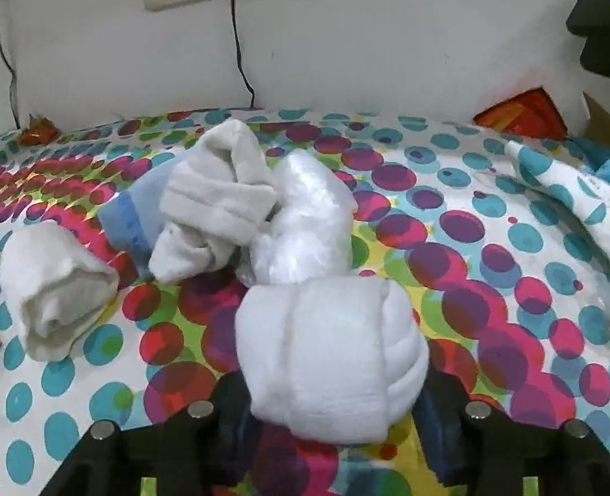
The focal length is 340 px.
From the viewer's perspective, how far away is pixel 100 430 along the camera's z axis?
0.217 ft

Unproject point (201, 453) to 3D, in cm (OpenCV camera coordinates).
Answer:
(-2.4, 4.5, 6.4)

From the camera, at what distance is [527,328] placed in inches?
5.29

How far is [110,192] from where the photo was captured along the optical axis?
9.21 inches

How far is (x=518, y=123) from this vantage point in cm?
24.8

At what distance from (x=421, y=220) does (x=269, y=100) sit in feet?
0.63

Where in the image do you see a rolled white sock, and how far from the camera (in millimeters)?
[334,358], 72 millimeters

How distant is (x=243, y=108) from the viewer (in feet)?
1.00

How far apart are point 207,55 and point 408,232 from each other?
24.1 cm

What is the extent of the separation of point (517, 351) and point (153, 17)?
0.37 meters

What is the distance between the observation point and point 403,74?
25.6 centimetres

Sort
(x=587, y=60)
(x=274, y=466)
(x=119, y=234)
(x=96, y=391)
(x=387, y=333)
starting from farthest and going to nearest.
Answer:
(x=587, y=60) → (x=119, y=234) → (x=96, y=391) → (x=274, y=466) → (x=387, y=333)

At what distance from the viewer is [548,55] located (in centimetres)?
20.4

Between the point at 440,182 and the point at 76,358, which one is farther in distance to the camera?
the point at 440,182

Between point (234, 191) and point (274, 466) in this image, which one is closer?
point (274, 466)

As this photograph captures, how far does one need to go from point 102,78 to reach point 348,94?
26.8 centimetres

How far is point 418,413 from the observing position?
0.08 m

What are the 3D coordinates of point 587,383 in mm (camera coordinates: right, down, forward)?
(129, 63, 109)

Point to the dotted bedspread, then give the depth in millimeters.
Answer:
[484, 257], 167 millimeters
